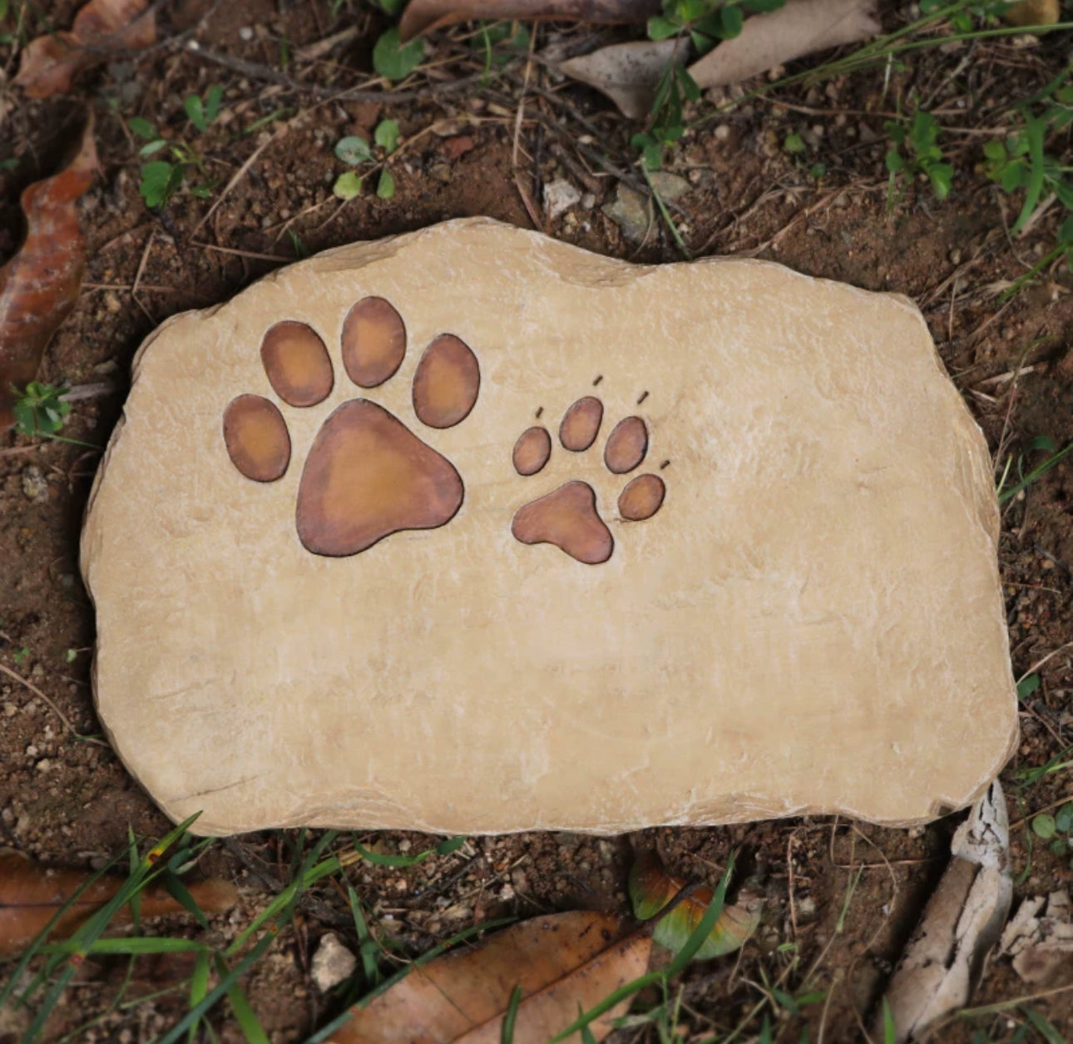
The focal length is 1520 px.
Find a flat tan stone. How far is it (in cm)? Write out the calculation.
Pixel: (545, 645)
Endpoints: (81, 548), (996, 567)
Span in the image = sqrt((996 - 81)**2 + (567 - 548)**2) = 915 px
True span ~ 26.5 cm
Depth = focal length * true span / span in the image = 1520 * 26.5 / 915 = 44.0 cm
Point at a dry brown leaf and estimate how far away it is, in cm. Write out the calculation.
Pixel: (494, 974)
Endpoints: (329, 1039), (651, 945)
Span in the image = sqrt((651 - 329)**2 + (1039 - 945)**2) = 335 px
True span ~ 10.2 cm
Depth = focal length * true span / span in the image = 1520 * 10.2 / 335 = 46.3 cm
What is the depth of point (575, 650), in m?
0.436
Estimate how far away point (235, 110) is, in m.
0.476
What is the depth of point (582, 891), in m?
0.477
